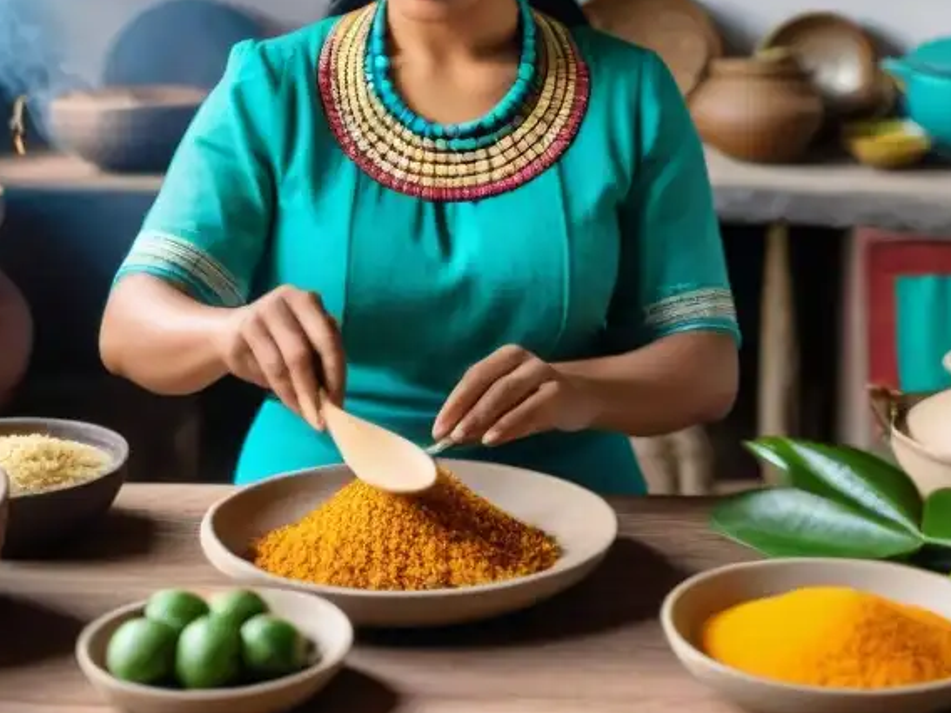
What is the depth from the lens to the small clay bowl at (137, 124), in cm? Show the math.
Edges: (47, 106), (199, 106)
Real size across the line of sight ≈ 30.1 cm
Size in pixels = 199 - 47 = 152 px
Focal length ≈ 1640 px
Distance = focal length · real size / size in pixels = 1640 · 30.1 / 152 = 324.8 cm
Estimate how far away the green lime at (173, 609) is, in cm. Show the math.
Edges: (143, 608), (210, 608)
Real size across the line of sight ≈ 4.3 cm
Size in pixels = 210 - 143 = 67 px
Distance = focal length · real size / size in pixels = 1640 · 4.3 / 67 = 105.3 cm
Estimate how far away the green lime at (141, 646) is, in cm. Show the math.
Edges: (105, 650), (175, 650)
Real size across the line of sight ≈ 4.4 cm
Size in pixels = 175 - 105 = 70 px
Distance = focal length · real size / size in pixels = 1640 · 4.4 / 70 = 103.1 cm
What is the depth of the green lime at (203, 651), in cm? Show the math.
Edges: (210, 613), (210, 689)
Real size across the line of sight ≈ 4.7 cm
Size in pixels = 689 - 613 = 76 px
Distance = focal length · real size / size in pixels = 1640 · 4.7 / 76 = 101.4 cm
